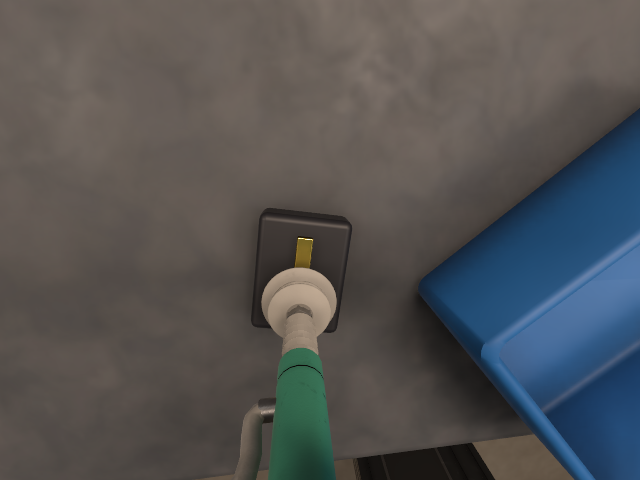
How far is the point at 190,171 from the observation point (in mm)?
207

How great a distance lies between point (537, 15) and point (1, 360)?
0.443 m

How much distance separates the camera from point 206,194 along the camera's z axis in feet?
0.695

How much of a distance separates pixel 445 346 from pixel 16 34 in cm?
35.7

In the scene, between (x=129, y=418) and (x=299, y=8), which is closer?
(x=299, y=8)

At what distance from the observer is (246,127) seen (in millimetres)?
204

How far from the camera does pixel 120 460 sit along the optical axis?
0.846 ft

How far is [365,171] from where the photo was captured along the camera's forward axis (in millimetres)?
216

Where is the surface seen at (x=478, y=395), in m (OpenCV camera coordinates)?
(0.138, 0.135, 0.270)

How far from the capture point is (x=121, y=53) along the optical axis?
7.41 inches

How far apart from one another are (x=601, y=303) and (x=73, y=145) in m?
0.403

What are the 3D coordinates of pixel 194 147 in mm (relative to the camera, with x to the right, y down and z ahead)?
(-82, -61, 204)

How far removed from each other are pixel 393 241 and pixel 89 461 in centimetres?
30.6

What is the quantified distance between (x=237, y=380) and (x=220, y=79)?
0.220 m

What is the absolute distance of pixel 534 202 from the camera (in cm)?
21.3

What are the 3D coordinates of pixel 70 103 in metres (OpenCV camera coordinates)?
(-0.155, -0.085, 0.193)

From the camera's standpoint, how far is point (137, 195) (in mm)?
209

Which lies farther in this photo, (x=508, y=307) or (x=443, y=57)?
(x=443, y=57)

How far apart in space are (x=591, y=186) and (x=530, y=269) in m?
0.071

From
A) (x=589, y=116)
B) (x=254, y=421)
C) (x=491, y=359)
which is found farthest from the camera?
(x=589, y=116)

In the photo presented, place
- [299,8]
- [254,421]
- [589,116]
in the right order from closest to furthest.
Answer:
[254,421], [299,8], [589,116]

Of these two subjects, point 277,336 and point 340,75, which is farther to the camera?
point 277,336

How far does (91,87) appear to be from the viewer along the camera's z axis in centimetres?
19.1
